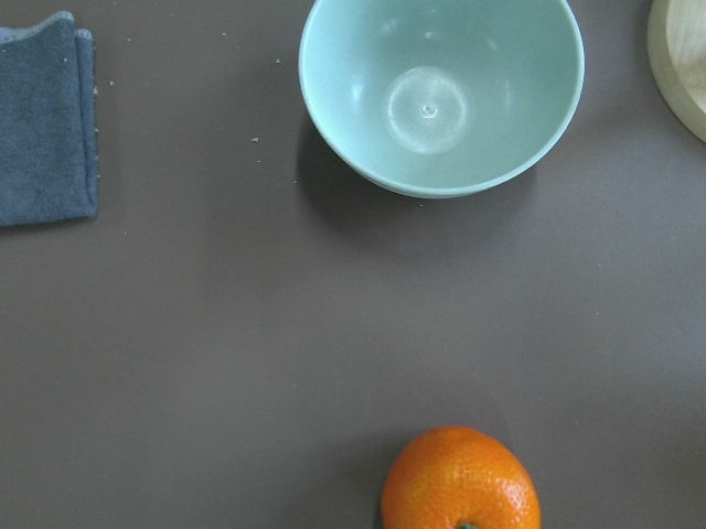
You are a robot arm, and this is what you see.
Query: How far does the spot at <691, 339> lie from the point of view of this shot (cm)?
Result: 27.4 cm
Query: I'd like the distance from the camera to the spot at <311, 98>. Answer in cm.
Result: 24.6 cm
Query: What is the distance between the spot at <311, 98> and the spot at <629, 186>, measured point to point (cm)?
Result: 18.5 cm
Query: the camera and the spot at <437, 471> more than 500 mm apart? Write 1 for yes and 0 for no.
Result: 0
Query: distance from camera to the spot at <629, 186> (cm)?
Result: 28.9 cm
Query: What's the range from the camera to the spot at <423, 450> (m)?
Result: 0.234 m
